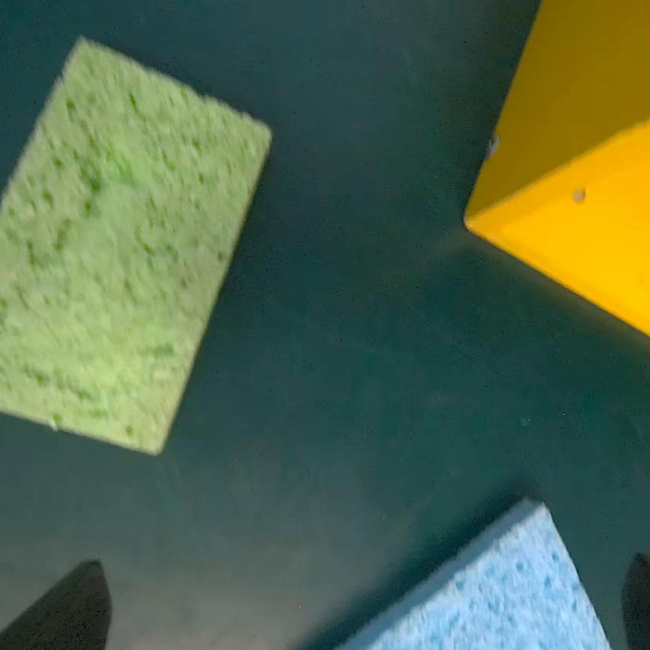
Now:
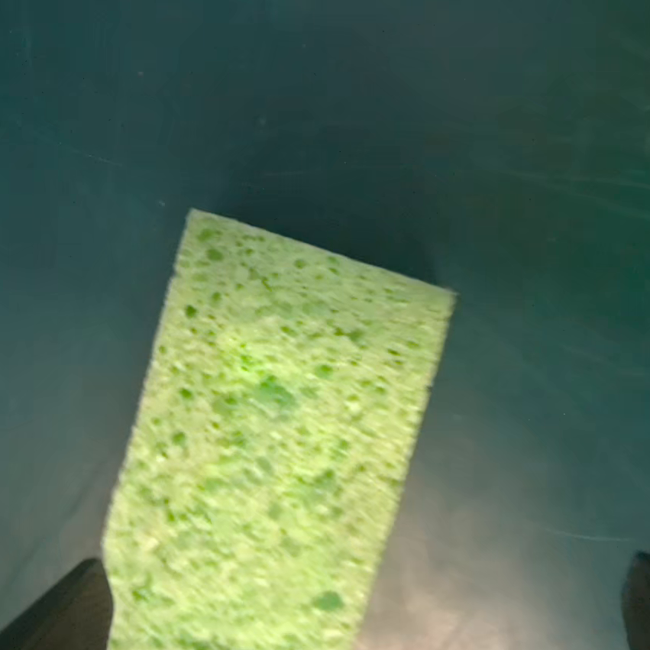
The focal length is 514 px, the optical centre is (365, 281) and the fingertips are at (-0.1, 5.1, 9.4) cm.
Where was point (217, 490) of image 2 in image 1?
[75, 245]
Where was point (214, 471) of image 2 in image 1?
[74, 228]
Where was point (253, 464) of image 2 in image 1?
[108, 228]
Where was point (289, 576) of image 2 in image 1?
[129, 323]
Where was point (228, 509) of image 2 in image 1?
[82, 261]
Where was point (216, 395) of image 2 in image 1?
[84, 170]
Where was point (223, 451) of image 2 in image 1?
[84, 213]
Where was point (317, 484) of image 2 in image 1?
[159, 252]
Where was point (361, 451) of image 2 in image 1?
[197, 228]
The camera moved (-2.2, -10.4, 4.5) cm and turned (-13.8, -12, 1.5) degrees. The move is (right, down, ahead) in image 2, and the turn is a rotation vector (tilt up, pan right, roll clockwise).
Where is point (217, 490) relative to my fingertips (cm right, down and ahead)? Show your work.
In image 1: (75, 245)
Lens distortion: small
With the camera's turn undone = (75, 245) rotated by (13.8, 12, -1.5) degrees = (193, 131)
Shift in y = 131 − 490 = -359 px
Pixels from centre = 131 − 281 = -150 px
Depth = (focal length × move down − pixels from centre × move ahead) / shift = (514 × (-10.4) − (-150) × 4.5) / (-359) = (-5345.6 − (-675)) / (-359) = -4670.6 / (-359) = 13.0 cm
Right of the camera ≈ -3.7 cm
Down from the camera ≈ 4.9 cm
From the fingertips = (right, down, depth) − fingertips = (-3.7, 4.9, 13.0) − (-0.1, 5.1, 9.4) = (-3.6, -0.2, 3.6) cm
Between the fingers? no
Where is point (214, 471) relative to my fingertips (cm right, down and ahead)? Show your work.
In image 1: (74, 228)
Lens distortion: small
With the camera's turn undone = (74, 228) rotated by (13.8, 12, -1.5) degrees = (190, 114)
Shift in y = 114 − 471 = -357 px
Pixels from centre = 114 − 281 = -167 px
Depth = (focal length × move down − pixels from centre × move ahead) / shift = (514 × (-10.4) − (-167) × 4.5) / (-357) = (-5345.6 − (-751.5)) / (-357) = -4594.1 / (-357) = 12.9 cm
Right of the camera ≈ -3.8 cm
Down from the camera ≈ 4.4 cm
From the fingertips = (right, down, depth) − fingertips = (-3.8, 4.4, 12.9) − (-0.1, 5.1, 9.4) = (-3.7, -0.7, 3.5) cm
Between the fingers? no
